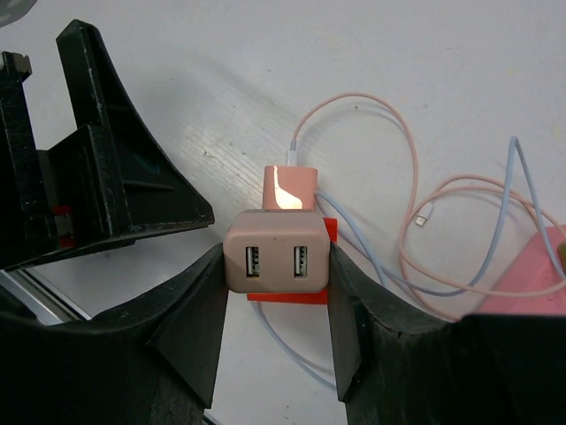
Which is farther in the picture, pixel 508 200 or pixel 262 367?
pixel 508 200

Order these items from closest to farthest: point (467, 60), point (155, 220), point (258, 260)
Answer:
1. point (258, 260)
2. point (155, 220)
3. point (467, 60)

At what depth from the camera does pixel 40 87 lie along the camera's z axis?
12.55 inches

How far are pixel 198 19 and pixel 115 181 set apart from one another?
250 millimetres

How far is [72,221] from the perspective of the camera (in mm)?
162

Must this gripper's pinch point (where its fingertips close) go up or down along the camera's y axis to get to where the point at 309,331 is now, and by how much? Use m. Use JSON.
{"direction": "down", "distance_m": 0.079}

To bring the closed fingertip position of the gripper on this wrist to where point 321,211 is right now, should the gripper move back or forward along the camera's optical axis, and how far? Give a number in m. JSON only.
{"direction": "forward", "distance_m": 0.150}

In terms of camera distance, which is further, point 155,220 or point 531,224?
point 531,224

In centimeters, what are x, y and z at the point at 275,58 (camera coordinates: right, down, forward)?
(-1.4, -14.3, 32.7)

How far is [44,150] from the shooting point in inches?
6.55

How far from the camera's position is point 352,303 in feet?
0.28

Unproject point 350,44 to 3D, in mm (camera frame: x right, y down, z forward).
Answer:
(58, -159, 331)

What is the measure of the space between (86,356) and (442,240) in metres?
0.29

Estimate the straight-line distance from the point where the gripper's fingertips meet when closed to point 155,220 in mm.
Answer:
76

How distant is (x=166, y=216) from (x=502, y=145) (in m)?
0.29

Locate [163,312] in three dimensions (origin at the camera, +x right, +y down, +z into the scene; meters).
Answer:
(-0.029, 0.023, 0.078)

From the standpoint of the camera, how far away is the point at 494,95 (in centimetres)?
32.2

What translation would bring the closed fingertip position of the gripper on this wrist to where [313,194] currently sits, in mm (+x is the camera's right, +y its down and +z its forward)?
(23, -31, 118)

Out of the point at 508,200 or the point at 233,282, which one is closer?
the point at 233,282

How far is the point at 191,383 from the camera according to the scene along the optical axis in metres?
0.09

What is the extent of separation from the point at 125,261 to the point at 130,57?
19.1 centimetres

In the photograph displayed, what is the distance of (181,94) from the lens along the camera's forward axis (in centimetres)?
31.9

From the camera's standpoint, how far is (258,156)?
308 mm

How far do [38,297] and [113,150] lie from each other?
20.5 cm

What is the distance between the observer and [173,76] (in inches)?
12.69

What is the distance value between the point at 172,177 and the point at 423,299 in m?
0.22

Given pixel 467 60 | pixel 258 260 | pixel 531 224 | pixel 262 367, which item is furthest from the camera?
pixel 467 60
